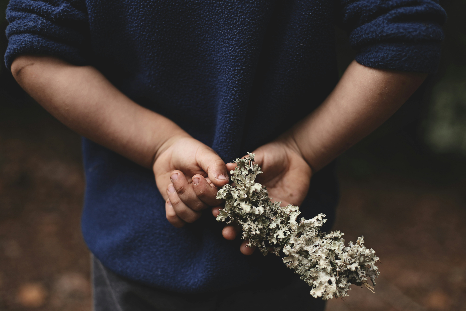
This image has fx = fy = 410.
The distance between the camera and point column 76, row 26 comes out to 426 millimeters.
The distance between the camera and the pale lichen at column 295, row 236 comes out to 409 millimeters.
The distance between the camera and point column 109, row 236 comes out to 490 millimeters.
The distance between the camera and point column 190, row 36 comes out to 437 millimeters.
